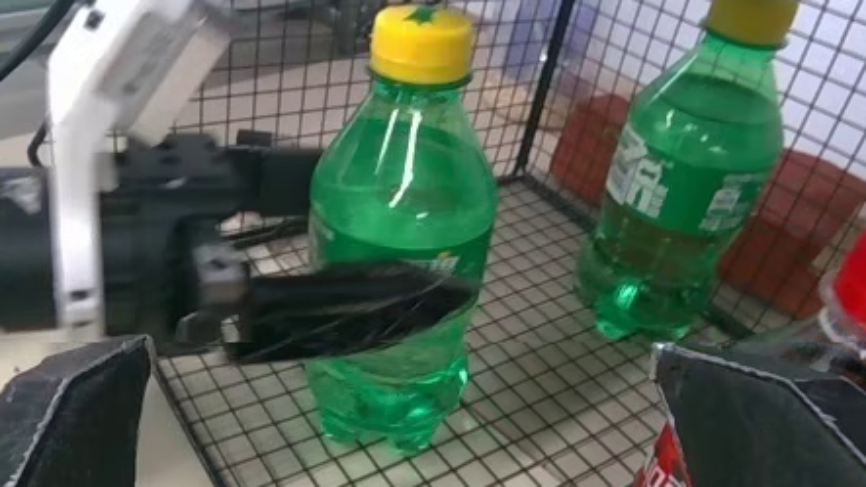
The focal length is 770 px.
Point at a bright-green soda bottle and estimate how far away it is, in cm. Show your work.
Location: (698, 149)
Opposite edges: (624, 128), (758, 194)
Apparent size = sqrt((758 - 624)^2 + (194 - 128)^2) = 149 px
Physical size: about 5.9 cm
Distance = focal length * physical size / apparent size = 770 * 5.9 / 149 = 30.5 cm
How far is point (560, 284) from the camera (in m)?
0.39
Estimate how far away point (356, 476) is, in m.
0.29
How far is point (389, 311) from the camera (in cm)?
23.5
